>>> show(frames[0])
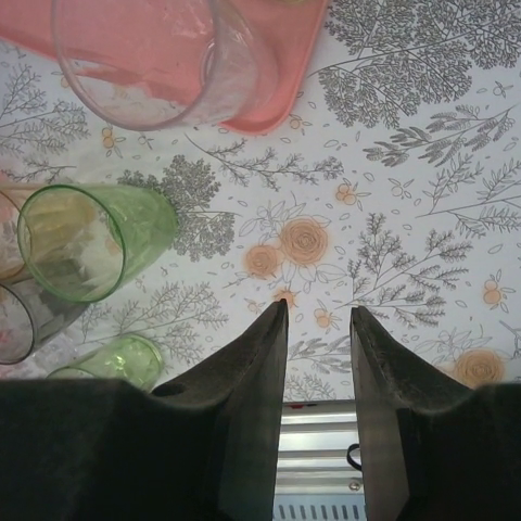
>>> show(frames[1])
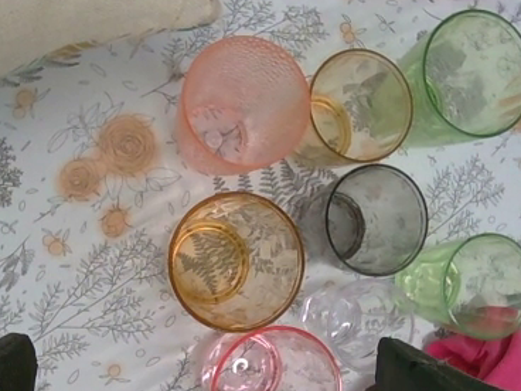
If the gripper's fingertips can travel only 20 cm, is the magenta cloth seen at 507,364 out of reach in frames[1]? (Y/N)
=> Y.
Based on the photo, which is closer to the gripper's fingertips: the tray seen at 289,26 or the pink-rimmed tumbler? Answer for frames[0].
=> pink-rimmed tumbler
